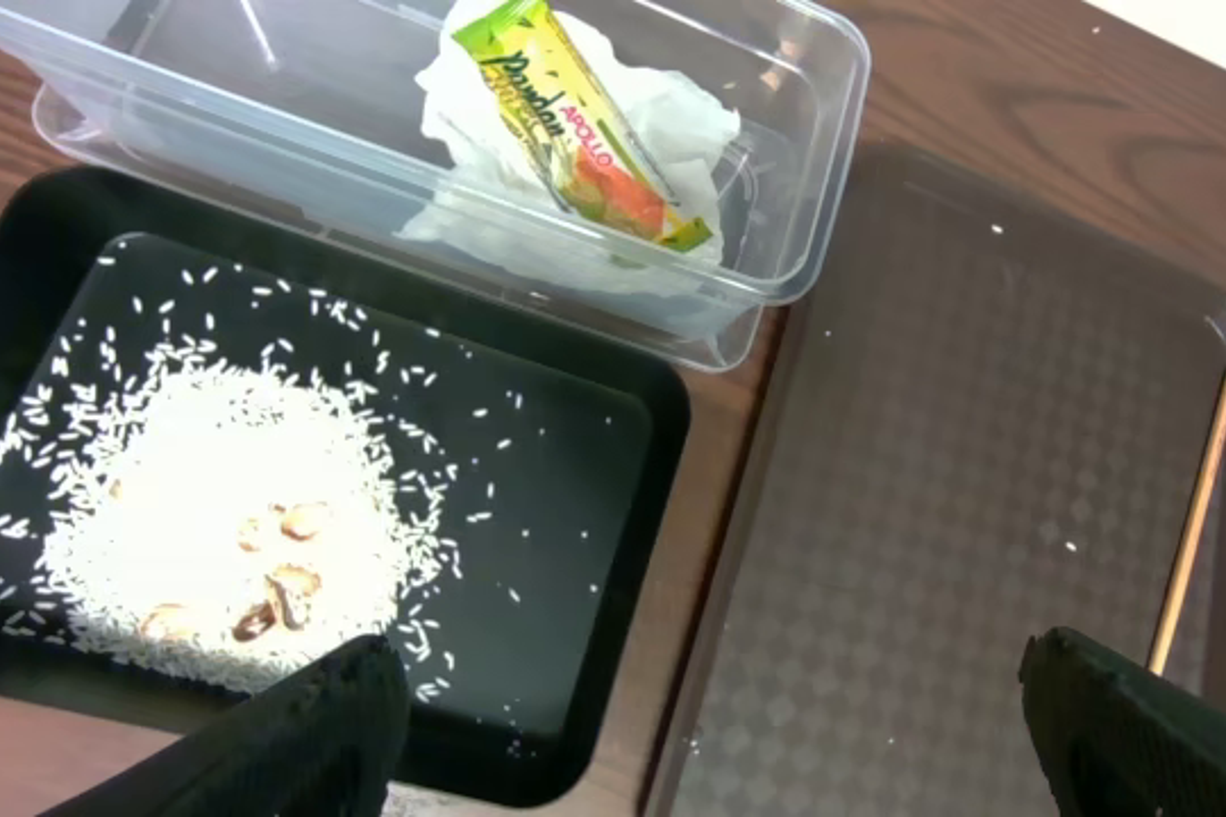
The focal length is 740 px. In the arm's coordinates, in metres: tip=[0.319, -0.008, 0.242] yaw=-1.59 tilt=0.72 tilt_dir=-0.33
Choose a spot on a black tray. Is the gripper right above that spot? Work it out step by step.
Black tray: pixel (500, 745)
Going straight down, the gripper lands at: (557, 601)
Gap right in the picture ≈ -0.021 m
Gap up in the picture ≈ -0.059 m
Picture right, in the arm's axes = (cos(yaw), sin(yaw)) = (cos(-1.59), sin(-1.59)) = (-0.019, -1.000)
Picture up, in the arm's axes = (-sin(yaw), cos(yaw)) = (1.000, -0.019)
Move = gap right · picture right + gap up · picture up = -0.021 · (-0.019, -1.000) + (-0.059) · (1.000, -0.019) = (-0.059, 0.022) m
New position = tip + move = (0.319, -0.008) + (-0.059, 0.022) = (0.260, 0.014) m
Distance to move = √((-0.059)² + 0.022²) = 0.063 m
Lined up (within 0.02 m)? 0.063 ≥ 0.02, so no
